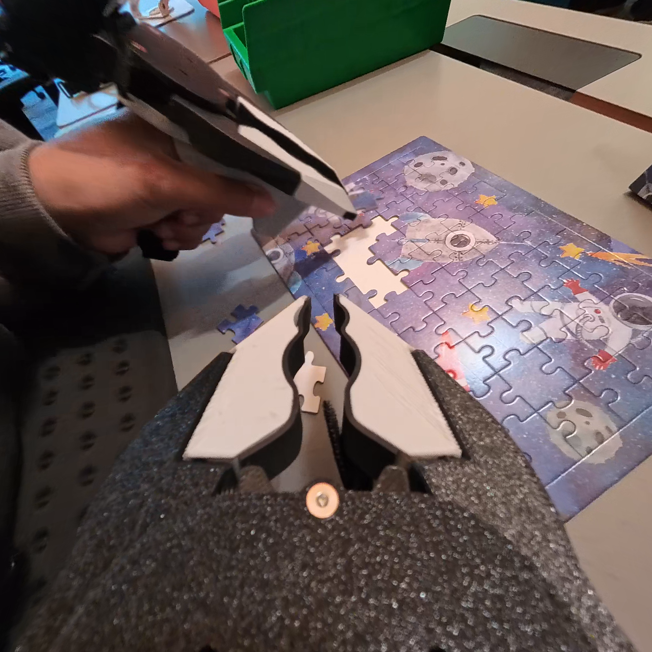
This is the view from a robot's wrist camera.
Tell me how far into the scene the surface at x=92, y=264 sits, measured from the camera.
The z-distance from the camera to the surface at x=92, y=264 is 19.6cm.
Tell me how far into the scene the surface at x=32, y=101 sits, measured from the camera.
The z-distance from the camera to the surface at x=32, y=101 is 122.2cm.
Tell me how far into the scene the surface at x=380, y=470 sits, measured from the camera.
The z-distance from the camera to the surface at x=380, y=470 is 7.1cm.
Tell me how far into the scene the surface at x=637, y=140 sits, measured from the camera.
The z-distance from the camera to the surface at x=637, y=140 is 24.0cm.
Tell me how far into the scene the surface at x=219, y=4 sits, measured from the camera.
The z-distance from the camera to the surface at x=219, y=4 is 41.3cm.
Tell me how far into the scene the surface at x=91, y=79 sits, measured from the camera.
The z-distance from the camera to the surface at x=91, y=79 is 13.2cm.
